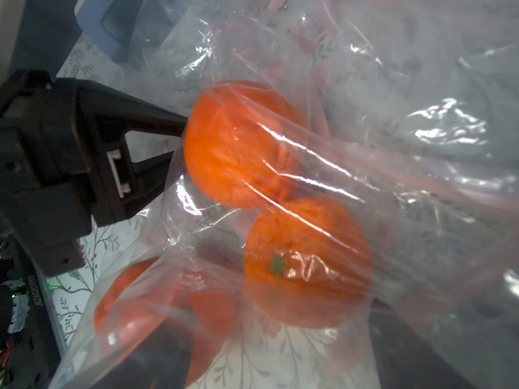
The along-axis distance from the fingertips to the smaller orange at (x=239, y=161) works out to 0.050 m.
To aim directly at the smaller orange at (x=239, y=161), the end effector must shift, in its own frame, up.
